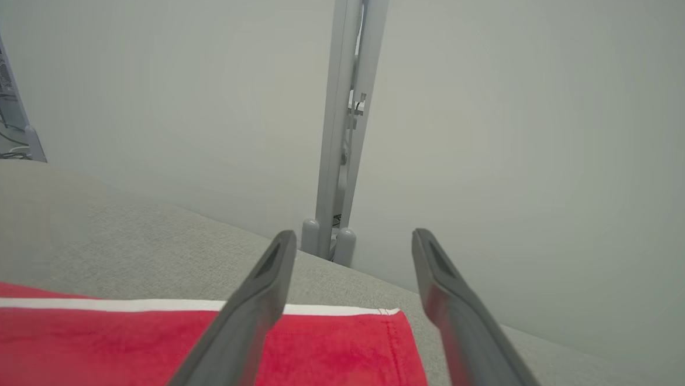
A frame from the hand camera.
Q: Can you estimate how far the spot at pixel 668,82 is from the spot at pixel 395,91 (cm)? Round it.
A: 34
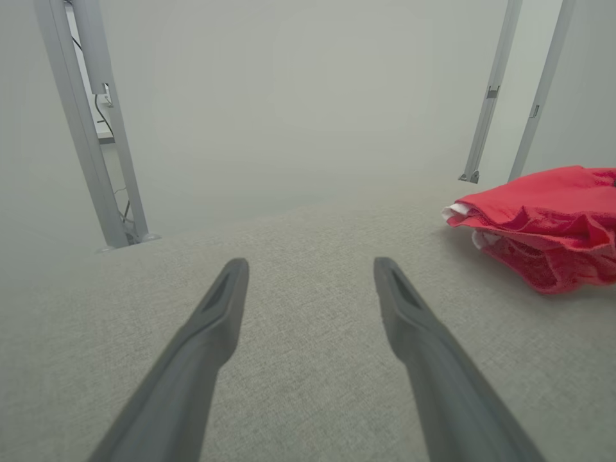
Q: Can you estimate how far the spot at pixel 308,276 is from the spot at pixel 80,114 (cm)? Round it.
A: 46
